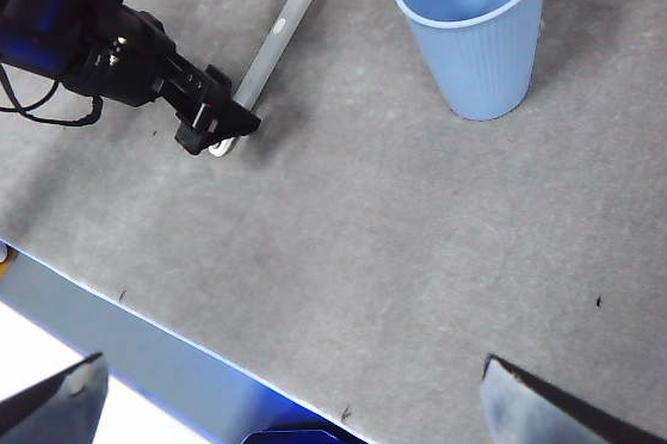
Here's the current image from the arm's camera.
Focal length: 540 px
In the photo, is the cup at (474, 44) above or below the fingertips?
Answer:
above
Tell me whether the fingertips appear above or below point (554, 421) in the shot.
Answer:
above
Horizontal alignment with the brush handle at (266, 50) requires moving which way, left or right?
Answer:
left
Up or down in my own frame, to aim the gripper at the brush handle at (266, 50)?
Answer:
up
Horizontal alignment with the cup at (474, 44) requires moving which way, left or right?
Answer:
right
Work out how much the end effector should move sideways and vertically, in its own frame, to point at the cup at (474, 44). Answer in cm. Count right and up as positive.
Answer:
(9.6, 7.7)
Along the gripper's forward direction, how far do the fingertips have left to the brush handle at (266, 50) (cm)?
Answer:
37.5
